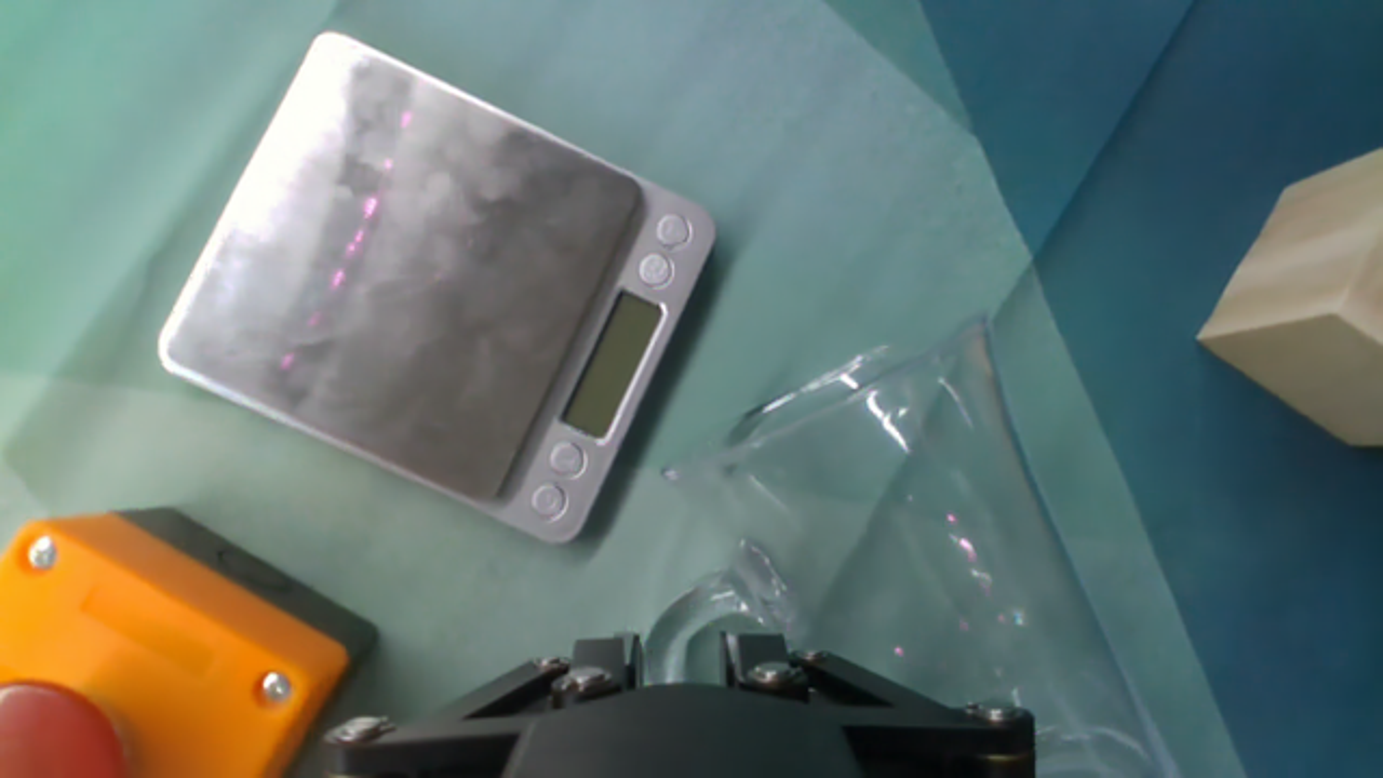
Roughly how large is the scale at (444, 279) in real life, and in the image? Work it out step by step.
Physical size ≈ 12.5 cm
Edges: (234, 193), (647, 386)
Apparent size = √((647 − 234)² + (386 − 193)²) = 456 px
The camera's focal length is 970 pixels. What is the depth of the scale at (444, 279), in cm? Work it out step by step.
Depth = focal length × physical size / apparent size = 970 × 12.5 / 456 = 26.6 cm
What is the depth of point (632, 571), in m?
0.283
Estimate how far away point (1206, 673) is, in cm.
29.3
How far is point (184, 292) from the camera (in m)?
0.267
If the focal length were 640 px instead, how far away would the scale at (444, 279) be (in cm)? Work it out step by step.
Depth = focal length × physical size / apparent size = 640 × 12.5 / 456 = 17.5 cm
